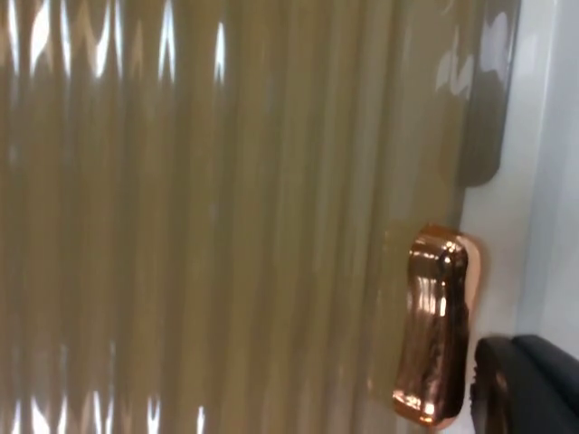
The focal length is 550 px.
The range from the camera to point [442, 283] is 12 centimeters.
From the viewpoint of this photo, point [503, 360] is 11 centimeters away.
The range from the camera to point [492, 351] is 12 centimeters.
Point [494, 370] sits 11 centimeters from the camera.
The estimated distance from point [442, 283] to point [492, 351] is 2 centimeters.
